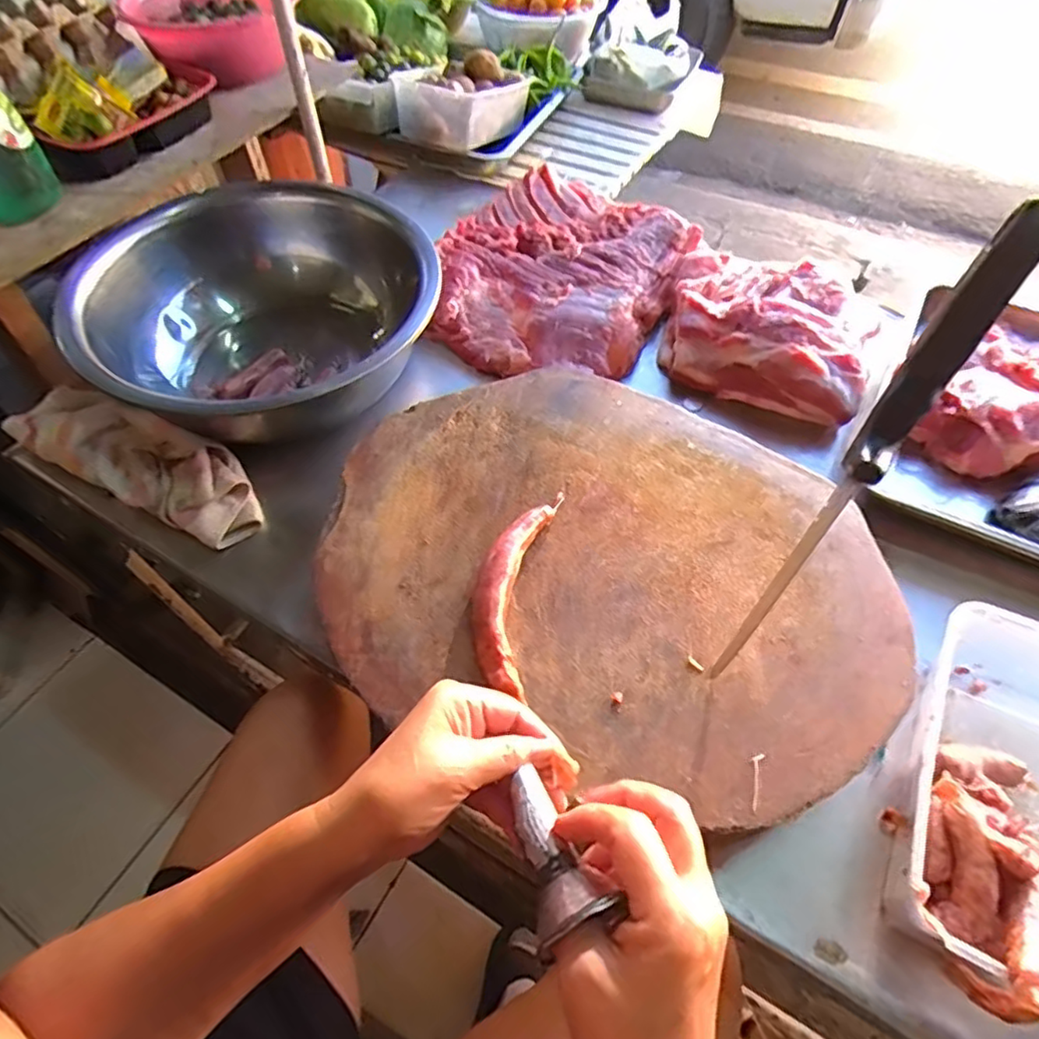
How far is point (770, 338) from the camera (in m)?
0.705
